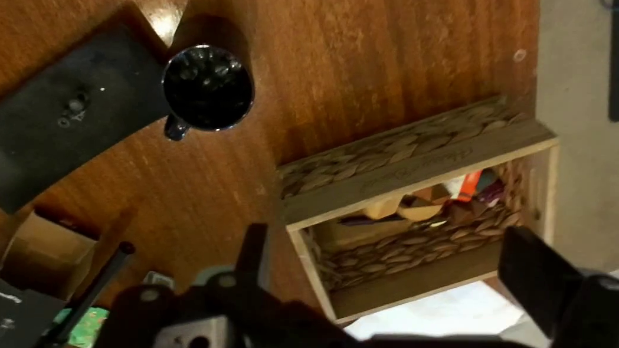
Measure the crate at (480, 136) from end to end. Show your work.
Real size ≈ 30.7 cm
Endpoints: (296, 249), (556, 166)
Size in the image = √((556 − 296)² + (249 − 166)²) = 273 px
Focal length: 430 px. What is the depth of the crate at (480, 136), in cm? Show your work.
Depth = focal length × real size ÷ size in the image = 430 × 30.7 ÷ 273 = 48.4 cm
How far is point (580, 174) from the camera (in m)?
1.843
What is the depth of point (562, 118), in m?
1.650
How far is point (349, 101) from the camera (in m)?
0.516
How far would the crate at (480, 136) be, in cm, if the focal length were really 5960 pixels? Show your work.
Depth = focal length × real size ÷ size in the image = 5960 × 30.7 ÷ 273 = 670.2 cm
